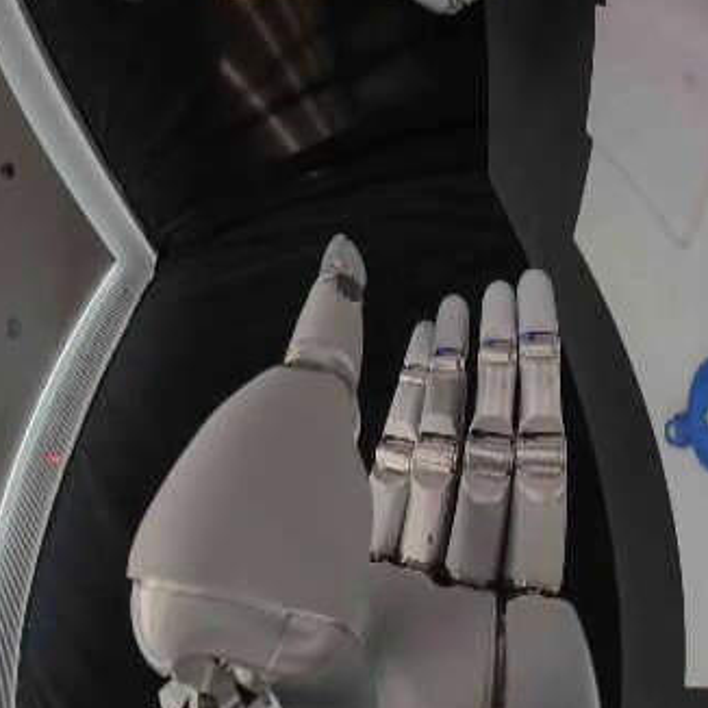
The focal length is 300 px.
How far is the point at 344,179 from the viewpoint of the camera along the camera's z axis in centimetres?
119.0

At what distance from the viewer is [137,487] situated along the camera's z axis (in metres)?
0.88

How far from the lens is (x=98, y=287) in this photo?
122.0 centimetres

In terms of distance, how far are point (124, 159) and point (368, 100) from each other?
120.6 cm

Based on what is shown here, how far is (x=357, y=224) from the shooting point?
109.2cm

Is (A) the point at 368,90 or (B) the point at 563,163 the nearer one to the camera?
(B) the point at 563,163

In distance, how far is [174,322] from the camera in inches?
47.80

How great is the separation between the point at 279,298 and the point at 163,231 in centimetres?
97.0

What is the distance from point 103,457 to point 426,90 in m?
1.77

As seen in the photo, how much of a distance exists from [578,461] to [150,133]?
6.009ft

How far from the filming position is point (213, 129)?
1.07 m

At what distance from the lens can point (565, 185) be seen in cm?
29.4

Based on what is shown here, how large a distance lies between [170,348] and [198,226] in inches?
23.22

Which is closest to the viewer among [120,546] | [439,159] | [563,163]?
[563,163]

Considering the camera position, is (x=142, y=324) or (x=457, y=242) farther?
(x=142, y=324)

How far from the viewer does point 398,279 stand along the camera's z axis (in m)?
0.92

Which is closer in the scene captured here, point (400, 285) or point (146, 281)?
point (400, 285)

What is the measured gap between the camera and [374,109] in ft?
3.26

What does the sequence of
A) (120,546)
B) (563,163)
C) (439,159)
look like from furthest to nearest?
(439,159)
(120,546)
(563,163)

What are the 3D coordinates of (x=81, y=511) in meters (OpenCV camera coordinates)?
(-1.224, 0.536, 0.909)

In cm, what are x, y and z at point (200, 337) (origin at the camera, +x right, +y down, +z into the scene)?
(-61.0, -6.2, 109.9)

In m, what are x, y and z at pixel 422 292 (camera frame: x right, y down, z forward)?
(0.203, -0.149, 0.873)

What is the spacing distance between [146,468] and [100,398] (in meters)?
0.62
